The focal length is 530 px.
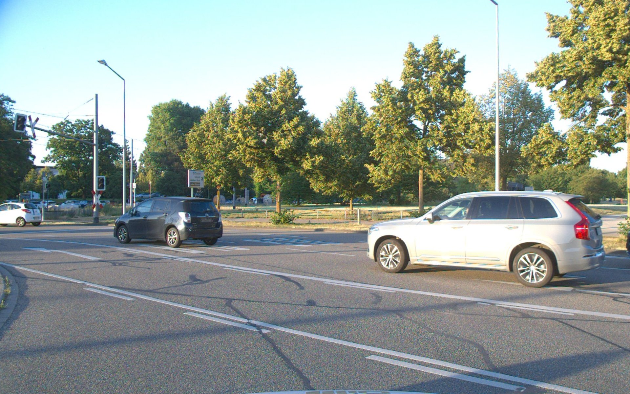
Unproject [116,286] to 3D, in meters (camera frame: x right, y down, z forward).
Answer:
(-3.56, 1.55, 9.28)

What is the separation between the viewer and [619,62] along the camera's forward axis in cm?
1802

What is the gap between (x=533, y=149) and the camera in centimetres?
2125

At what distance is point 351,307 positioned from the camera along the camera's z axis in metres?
7.71

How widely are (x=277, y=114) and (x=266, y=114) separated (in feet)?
4.78

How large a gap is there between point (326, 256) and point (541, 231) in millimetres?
6443

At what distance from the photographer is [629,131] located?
19.6m

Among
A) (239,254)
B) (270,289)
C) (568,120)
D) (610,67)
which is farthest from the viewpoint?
(568,120)

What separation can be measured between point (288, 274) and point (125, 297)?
3.69 meters

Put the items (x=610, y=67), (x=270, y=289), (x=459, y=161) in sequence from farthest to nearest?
(x=459, y=161) → (x=610, y=67) → (x=270, y=289)

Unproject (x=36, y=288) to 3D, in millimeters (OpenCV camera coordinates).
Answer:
(-4786, 1518, 8938)

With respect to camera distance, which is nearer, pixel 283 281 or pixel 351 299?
pixel 351 299

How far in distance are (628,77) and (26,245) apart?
69.5ft

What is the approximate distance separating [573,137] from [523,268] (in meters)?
12.8

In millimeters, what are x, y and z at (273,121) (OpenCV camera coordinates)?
(-3048, -4515, 34838)

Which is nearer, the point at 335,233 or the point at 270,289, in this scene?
the point at 270,289

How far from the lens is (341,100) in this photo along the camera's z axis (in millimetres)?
40383

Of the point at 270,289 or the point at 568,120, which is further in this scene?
the point at 568,120

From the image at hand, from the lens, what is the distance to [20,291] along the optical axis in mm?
8634

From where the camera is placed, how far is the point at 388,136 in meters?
26.7

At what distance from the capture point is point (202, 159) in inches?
1858

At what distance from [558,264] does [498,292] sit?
4.62 feet

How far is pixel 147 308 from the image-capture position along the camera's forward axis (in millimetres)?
7330
